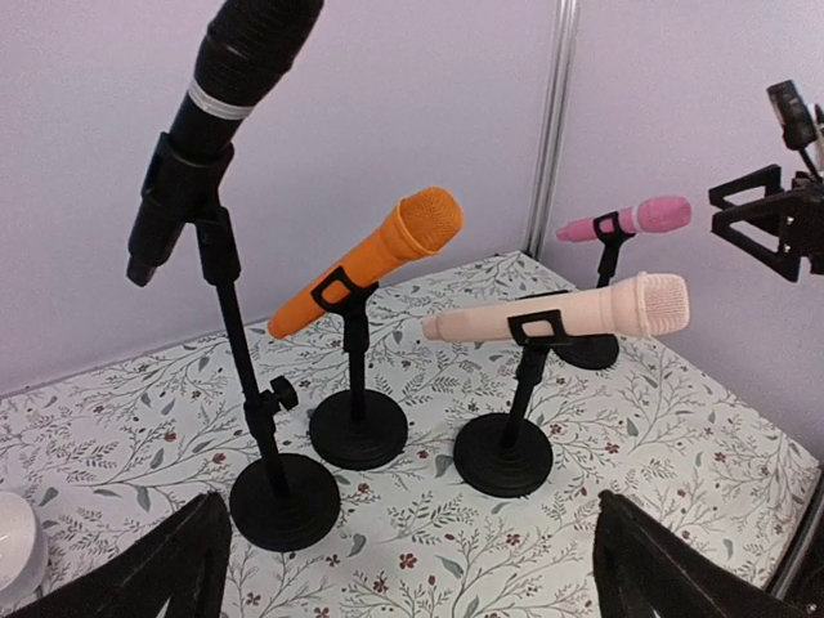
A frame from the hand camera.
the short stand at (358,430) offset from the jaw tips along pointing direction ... 29.8 centimeters.
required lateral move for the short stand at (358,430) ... Left.
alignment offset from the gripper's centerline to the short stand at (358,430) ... Left by 5.6 centimeters and down by 23.9 centimeters.
